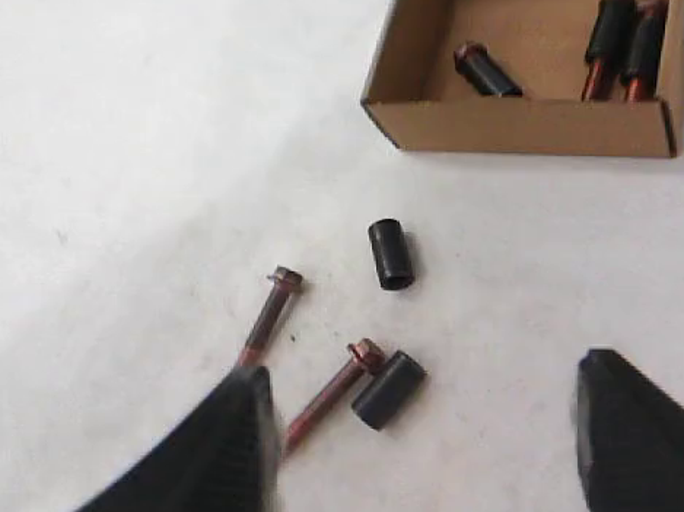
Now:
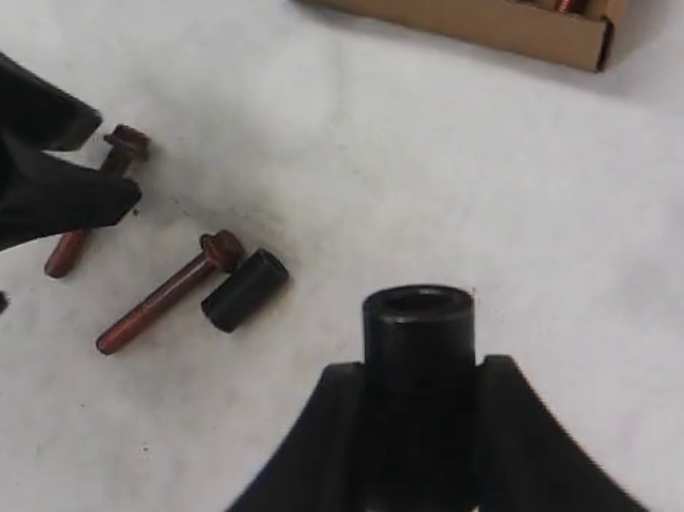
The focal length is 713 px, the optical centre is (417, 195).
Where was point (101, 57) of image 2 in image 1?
[263, 223]
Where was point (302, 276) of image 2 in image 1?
[438, 373]
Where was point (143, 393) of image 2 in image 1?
[307, 500]
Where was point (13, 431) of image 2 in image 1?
out of view
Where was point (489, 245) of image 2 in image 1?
[602, 320]
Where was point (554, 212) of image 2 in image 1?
[657, 281]
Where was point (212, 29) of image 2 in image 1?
[347, 186]
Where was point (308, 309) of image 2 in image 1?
[446, 402]
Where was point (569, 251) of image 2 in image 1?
[678, 314]
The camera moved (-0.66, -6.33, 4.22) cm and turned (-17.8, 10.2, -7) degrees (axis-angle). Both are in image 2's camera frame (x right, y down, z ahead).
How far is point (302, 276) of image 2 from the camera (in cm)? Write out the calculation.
Same point in image 1: (438, 373)
Lens distortion: small
With the camera's turn undone = (438, 373) rotated by (17.8, -10.2, 7) degrees = (303, 142)
Disparity in y = 142 - 276 = -134 px
Pixels from centre = 142 - 195 = -53 px
Depth = (focal length * move down - pixels from centre * move ahead) / disparity = (713 * (-6.33) - (-53) * 4.22) / (-134) = (-4513.29 - (-223.66)) / (-134) = -4289.63 / (-134) = 32.0 cm
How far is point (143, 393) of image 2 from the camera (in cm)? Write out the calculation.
Same point in image 1: (307, 500)
Lens distortion: small
With the camera's turn undone = (307, 500) rotated by (17.8, -10.2, 7) degrees = (162, 247)
Disparity in y = 247 - 393 = -146 px
Pixels from centre = 247 - 195 = 52 px
Depth = (focal length * move down - pixels from centre * move ahead) / disparity = (713 * (-6.33) - 52 * 4.22) / (-146) = (-4513.29 - 219.44) / (-146) = -4732.73 / (-146) = 32.4 cm
